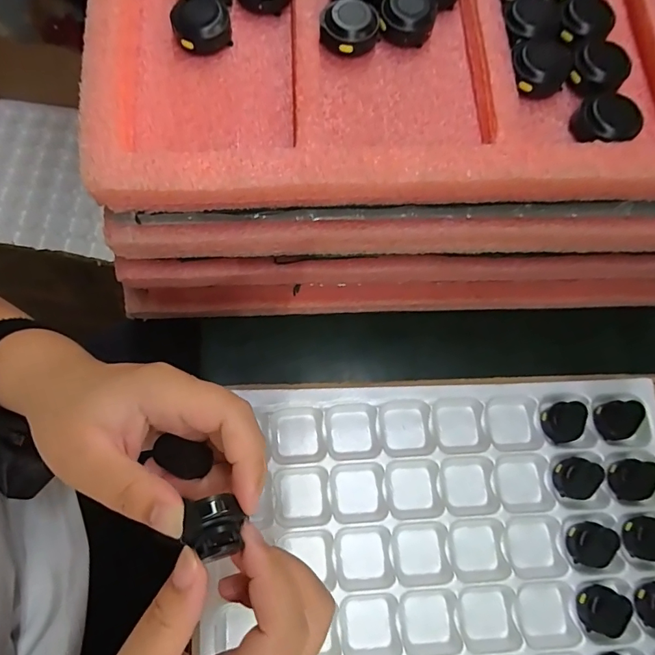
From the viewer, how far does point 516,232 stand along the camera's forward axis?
257 mm

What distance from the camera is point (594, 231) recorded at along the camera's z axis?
261mm

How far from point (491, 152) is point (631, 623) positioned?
33.4 cm

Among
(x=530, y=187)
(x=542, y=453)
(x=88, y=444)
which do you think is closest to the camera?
(x=88, y=444)

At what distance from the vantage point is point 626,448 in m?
0.35

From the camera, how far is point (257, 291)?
33.7 centimetres

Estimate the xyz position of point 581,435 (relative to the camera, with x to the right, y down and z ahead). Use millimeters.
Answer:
(196, 86, 346)

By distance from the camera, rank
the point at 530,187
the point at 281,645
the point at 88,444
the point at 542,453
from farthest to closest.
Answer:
the point at 542,453, the point at 530,187, the point at 88,444, the point at 281,645

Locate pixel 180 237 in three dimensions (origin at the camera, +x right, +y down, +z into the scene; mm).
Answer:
(-81, -48, 236)

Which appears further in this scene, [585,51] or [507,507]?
[507,507]

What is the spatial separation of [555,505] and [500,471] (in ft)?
0.14

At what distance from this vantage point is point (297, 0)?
0.804ft

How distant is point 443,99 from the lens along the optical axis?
24.6 centimetres

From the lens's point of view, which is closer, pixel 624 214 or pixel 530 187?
pixel 530 187

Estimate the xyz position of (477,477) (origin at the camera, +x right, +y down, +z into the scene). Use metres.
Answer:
(0.115, 0.119, 0.336)

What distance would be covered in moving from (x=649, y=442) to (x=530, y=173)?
258 mm

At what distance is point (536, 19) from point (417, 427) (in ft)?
0.86

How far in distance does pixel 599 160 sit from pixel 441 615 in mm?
298

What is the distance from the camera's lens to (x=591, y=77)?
0.25m

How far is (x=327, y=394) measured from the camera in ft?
1.10

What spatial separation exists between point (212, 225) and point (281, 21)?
0.12 metres

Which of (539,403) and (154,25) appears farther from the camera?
(539,403)

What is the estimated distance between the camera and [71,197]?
0.82 meters
